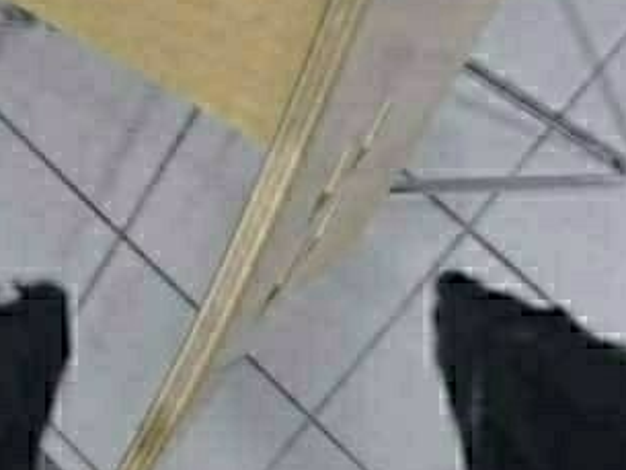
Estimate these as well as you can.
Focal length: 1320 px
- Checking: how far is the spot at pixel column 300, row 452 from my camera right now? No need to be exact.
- 5 ft.
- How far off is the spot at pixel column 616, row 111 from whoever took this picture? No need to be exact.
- 4 ft.
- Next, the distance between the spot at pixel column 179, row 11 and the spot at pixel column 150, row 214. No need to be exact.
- 2 ft.
